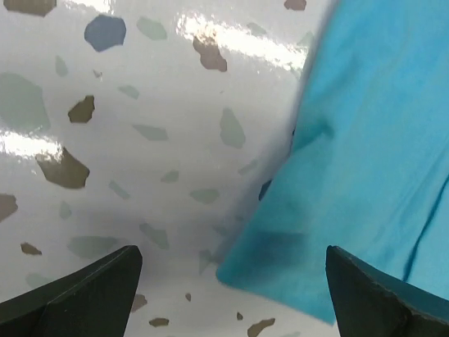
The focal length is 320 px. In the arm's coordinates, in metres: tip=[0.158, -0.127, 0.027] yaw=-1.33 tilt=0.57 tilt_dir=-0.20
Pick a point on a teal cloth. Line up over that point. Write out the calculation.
Teal cloth: at (392, 176)
Going straight down, the gripper lands at: (223, 234)
Gap right in the image ~ 0.100 m
Gap up in the image ~ 0.025 m
Image right, in the arm's axes = (cos(yaw), sin(yaw)) = (cos(-1.33), sin(-1.33)) = (0.238, -0.971)
Image up, in the arm's axes = (-sin(yaw), cos(yaw)) = (0.971, 0.238)
Move = gap right * image right + gap up * image up = 0.100 * (0.238, -0.971) + 0.025 * (0.971, 0.238) = (0.048, -0.091) m
Target = tip + move = (0.158, -0.127) + (0.048, -0.091) = (0.206, -0.218) m
Length of the move = sqrt(0.048**2 + (-0.091)**2) = 0.103 m
Lined up before the move (within 0.02 m)? 0.103 >= 0.02, so no
